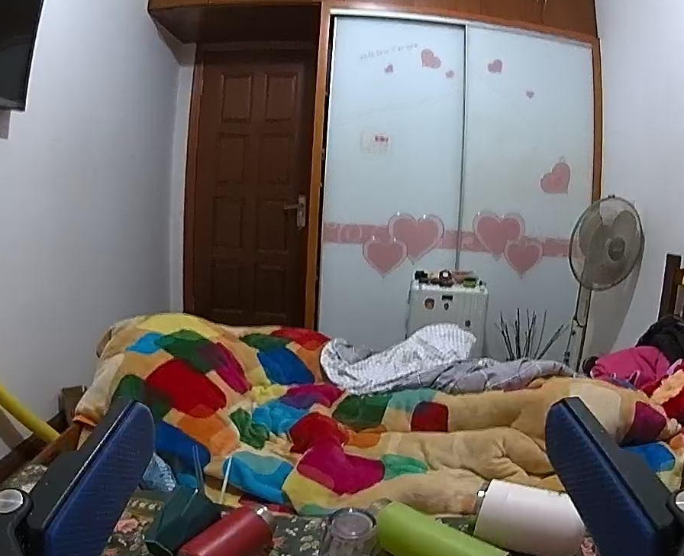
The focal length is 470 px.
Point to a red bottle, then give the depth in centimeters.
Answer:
(224,544), 44.3 centimeters

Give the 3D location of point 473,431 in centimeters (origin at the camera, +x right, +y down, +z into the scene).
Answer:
(26.5, 31.2, 88.9)

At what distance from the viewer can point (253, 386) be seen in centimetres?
114.3

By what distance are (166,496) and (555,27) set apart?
2.732 m

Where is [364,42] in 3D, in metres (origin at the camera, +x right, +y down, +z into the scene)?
(0.114, -1.231, 2.242)

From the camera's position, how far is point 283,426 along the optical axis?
3.262 ft

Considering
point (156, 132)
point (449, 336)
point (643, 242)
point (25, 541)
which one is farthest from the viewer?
point (156, 132)

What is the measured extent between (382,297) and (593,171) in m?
1.370

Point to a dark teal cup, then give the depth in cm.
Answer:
(179, 521), 46.2 cm

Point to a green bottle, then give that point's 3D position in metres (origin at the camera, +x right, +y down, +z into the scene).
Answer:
(440,547), at (0.105, 0.293, 0.441)

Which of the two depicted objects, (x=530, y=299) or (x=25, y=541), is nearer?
(x=25, y=541)

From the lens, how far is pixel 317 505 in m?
0.714

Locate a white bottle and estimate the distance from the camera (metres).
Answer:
(528, 518), 0.459 metres

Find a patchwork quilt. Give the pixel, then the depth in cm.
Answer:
[318, 425], 92.4 cm

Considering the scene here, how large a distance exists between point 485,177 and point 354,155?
0.686 metres

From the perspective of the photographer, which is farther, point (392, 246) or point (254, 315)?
point (254, 315)

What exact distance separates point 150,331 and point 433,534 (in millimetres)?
894

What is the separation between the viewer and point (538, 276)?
2363 millimetres

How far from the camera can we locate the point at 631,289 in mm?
1969

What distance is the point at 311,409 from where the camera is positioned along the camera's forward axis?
3.322ft

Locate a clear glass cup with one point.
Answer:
[346,555]

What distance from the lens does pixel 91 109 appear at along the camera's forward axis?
1.834m

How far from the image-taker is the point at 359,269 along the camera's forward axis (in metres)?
2.424
